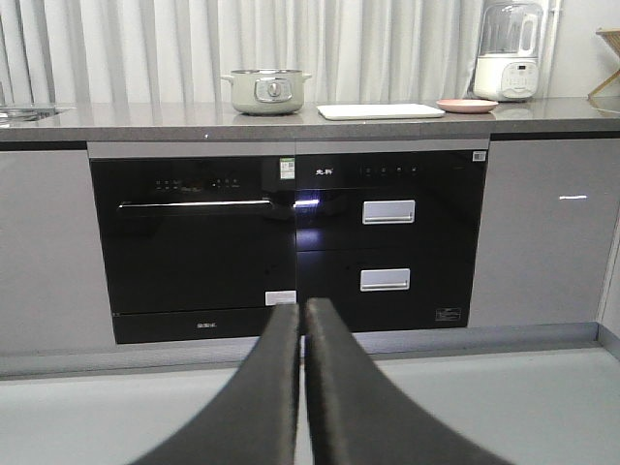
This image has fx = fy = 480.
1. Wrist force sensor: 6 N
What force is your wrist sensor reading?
6 N
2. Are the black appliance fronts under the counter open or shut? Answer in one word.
Shut
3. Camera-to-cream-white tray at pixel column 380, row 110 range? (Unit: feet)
5.2
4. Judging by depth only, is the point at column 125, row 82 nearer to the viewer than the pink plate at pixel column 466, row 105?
No.
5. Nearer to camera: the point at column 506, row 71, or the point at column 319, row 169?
point at column 319, row 169
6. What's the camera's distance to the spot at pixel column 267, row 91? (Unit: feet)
4.9
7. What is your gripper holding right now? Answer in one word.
Nothing
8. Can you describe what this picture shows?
It shows a kitchen counter with a lidded pot, a white board, a pink dish and a white blender-like appliance on top, above grey cabinets and black built-in appliance fronts.
